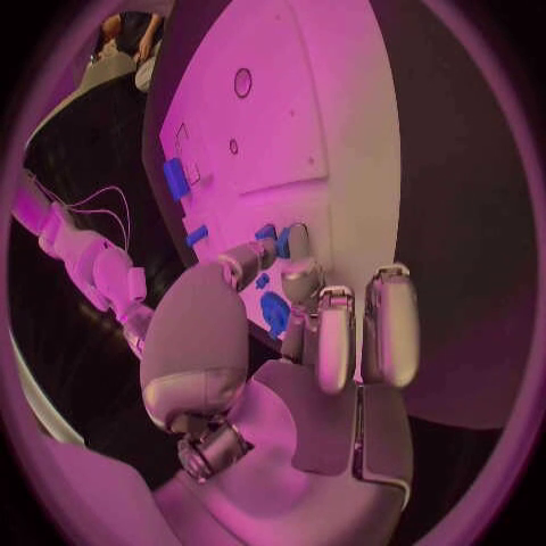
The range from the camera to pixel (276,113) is 91 mm.
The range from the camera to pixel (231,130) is 123 mm.
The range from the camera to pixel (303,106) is 79 mm.
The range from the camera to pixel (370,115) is 64 mm.
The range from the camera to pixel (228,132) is 127 mm.
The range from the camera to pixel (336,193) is 103 mm.
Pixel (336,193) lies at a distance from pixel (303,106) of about 56 mm.
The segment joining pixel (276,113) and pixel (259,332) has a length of 362 mm.
